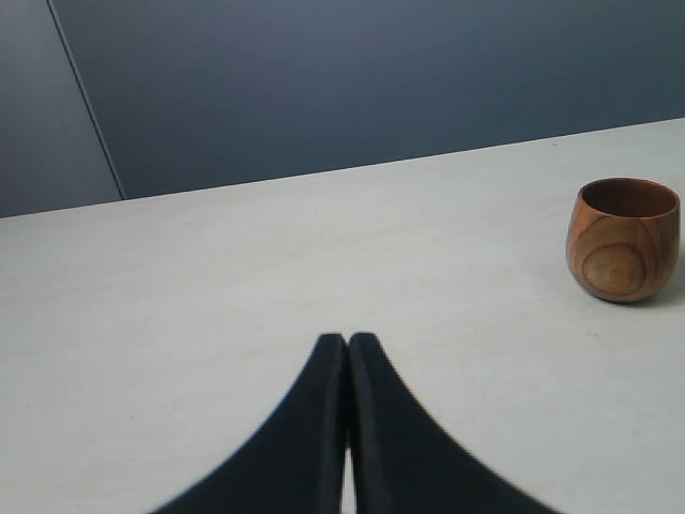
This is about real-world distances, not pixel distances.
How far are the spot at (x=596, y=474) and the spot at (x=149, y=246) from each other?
0.455 m.
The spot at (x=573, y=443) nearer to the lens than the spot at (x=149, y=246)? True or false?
True.
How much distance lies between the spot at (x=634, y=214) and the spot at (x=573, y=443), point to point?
0.198 m.
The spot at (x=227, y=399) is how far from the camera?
0.362 m.
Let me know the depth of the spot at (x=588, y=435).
0.308 m.
